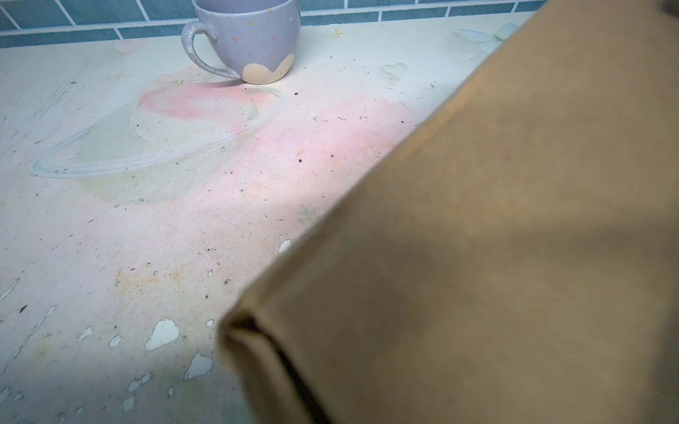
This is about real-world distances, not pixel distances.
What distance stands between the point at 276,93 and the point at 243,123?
0.065 m

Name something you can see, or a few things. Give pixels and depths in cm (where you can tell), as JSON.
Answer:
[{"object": "paper box", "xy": [496, 239]}, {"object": "lilac mug", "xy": [249, 40], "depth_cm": 25.9}]

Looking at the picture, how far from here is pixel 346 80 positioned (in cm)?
32.3

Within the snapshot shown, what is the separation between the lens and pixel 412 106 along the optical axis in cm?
29.0

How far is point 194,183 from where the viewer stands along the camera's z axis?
0.770 ft

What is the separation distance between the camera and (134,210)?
220 millimetres

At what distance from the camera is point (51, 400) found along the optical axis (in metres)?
0.147

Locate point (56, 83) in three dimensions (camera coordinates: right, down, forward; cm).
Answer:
(-38.6, -19.8, 33.8)

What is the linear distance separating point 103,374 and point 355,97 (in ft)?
1.106

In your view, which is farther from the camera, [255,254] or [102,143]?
[102,143]

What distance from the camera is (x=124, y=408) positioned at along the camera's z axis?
5.67 inches

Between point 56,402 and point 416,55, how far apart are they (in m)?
0.500

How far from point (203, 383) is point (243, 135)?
8.86 inches

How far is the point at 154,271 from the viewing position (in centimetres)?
18.9

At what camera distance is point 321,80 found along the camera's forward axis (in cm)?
32.4

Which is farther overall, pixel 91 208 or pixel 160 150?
pixel 160 150

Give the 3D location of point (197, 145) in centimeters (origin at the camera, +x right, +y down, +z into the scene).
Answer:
(-14.6, -8.9, 26.3)
